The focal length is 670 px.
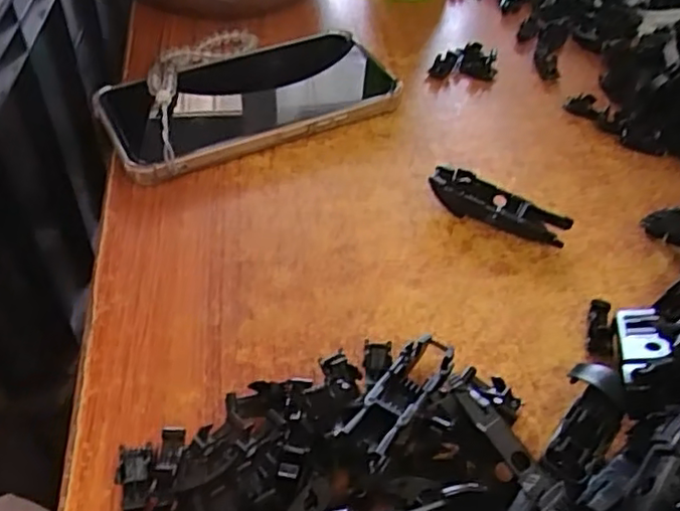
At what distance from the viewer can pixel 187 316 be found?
11.74 inches

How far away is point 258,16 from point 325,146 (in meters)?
0.145

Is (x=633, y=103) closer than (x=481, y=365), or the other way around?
(x=481, y=365)

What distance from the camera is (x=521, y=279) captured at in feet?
1.053

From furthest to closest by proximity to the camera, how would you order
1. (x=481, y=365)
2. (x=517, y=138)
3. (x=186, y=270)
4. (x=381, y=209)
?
(x=517, y=138)
(x=381, y=209)
(x=186, y=270)
(x=481, y=365)

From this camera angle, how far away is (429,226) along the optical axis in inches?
13.40

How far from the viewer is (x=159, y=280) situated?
0.308 meters

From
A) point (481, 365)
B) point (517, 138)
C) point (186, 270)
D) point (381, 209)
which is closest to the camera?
point (481, 365)

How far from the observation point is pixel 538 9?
18.69 inches

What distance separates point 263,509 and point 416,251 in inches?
5.83

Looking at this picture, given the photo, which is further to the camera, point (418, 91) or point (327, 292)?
point (418, 91)

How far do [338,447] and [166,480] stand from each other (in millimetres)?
63

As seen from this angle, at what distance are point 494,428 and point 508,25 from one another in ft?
1.083

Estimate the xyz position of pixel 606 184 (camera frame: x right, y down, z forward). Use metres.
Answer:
(0.146, -0.039, 0.368)

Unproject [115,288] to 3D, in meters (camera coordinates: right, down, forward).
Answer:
(-0.102, 0.015, 0.304)

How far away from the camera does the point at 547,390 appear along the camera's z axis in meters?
0.281

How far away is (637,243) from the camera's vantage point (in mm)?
338

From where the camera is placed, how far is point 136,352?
283mm

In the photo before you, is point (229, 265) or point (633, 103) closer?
point (229, 265)

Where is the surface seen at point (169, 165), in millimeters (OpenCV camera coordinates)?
(-88, -46, 344)

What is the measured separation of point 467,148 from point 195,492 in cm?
24.0

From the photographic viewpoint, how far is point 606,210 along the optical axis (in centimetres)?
35.4

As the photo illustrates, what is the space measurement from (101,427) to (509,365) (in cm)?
16.9
